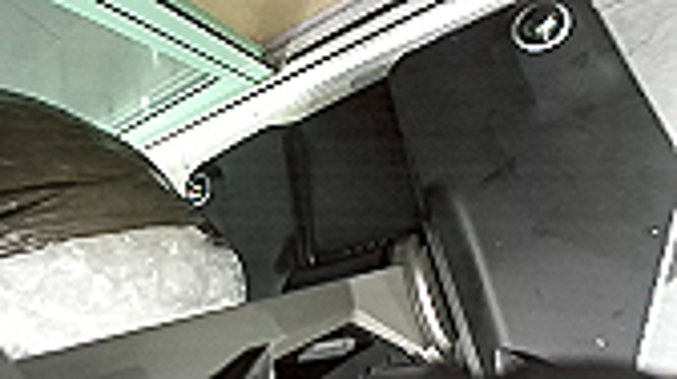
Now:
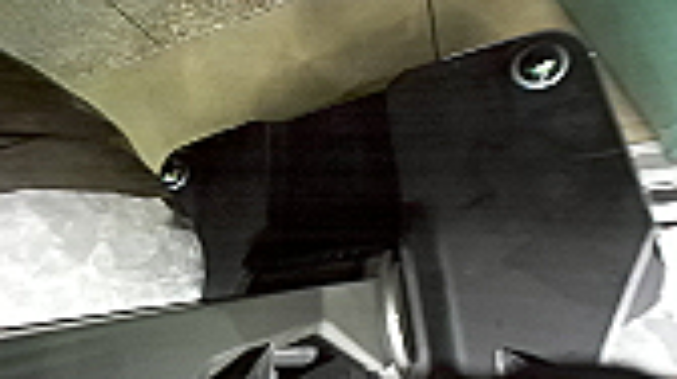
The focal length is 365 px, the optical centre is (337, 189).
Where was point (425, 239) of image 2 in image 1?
[449, 219]
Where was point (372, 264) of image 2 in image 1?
[399, 250]
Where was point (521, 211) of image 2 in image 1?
[544, 177]
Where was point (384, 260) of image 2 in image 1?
[411, 245]
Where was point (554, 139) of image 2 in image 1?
[568, 98]
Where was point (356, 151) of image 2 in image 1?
[369, 142]
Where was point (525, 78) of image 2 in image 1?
[527, 41]
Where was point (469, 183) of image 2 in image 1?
[486, 157]
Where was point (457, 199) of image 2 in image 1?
[476, 175]
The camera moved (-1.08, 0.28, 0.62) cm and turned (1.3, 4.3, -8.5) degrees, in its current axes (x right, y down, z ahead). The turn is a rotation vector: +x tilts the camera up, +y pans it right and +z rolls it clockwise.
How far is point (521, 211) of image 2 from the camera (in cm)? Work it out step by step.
Same point in image 1: (544, 177)
Lens distortion: small
Corrected for the turn = (544, 177) rotated by (-1.3, -4.3, 8.5) degrees = (508, 213)
Parallax in x = 508 - 521 = -13 px
Pixels from centre = 508 - 337 = 171 px
Depth = (focal length * move right - pixels from centre * move ahead) / parallax = (365 * (-1.08) - 171 * 0.62) / (-13) = (-394.2 - 106.02) / (-13) = -500.22 / (-13) = 38.5 cm
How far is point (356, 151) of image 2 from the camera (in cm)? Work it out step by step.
Same point in image 1: (369, 142)
Lens distortion: small
Corrected for the turn = (369, 142) rotated by (-1.3, -4.3, 8.5) degrees = (348, 154)
Parallax in x = 348 - 356 = -8 px, too small to triangulate
Depth by eye: about 48.8 cm
